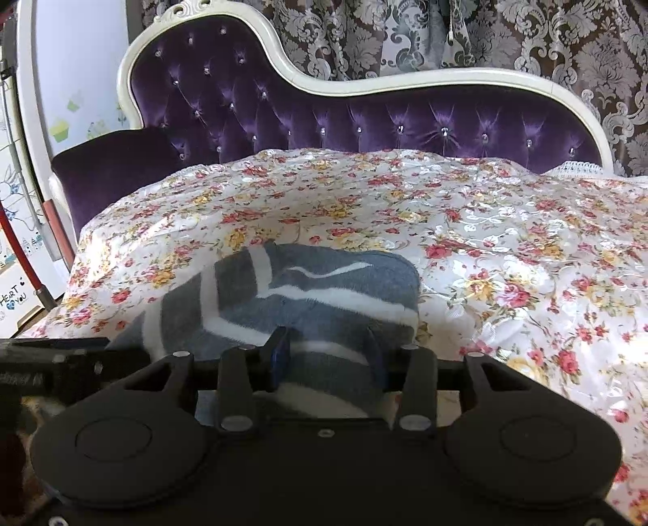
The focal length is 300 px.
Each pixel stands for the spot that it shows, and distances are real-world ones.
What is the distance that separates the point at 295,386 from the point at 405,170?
0.424 m

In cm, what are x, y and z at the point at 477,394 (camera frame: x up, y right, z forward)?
(-3.2, 3.7, 6.3)

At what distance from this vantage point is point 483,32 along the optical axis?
42.3 cm

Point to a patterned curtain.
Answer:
[526, 36]

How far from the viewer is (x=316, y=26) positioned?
0.564m

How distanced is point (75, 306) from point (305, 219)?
0.935 feet

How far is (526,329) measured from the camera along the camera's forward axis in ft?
0.557

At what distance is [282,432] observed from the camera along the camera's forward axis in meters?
0.055

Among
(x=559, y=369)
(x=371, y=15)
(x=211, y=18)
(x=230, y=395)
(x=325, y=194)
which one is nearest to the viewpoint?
(x=230, y=395)

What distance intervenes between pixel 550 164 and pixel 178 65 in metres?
0.939

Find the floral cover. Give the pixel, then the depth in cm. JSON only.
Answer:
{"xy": [486, 242], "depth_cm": 27.3}

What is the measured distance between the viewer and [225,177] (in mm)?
558

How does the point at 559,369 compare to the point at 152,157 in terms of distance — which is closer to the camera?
the point at 559,369

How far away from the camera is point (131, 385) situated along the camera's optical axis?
66mm

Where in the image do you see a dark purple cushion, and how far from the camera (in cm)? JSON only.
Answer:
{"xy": [109, 170], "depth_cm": 57.1}

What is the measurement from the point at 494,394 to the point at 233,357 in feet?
0.248

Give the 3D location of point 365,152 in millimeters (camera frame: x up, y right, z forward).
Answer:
(257, 86, 649)

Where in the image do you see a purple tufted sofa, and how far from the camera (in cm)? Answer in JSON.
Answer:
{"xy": [364, 121], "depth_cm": 61.9}

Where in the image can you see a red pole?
[24,259]

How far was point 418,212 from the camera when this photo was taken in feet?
1.091

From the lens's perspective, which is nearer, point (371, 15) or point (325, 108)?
point (371, 15)

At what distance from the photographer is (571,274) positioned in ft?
0.692
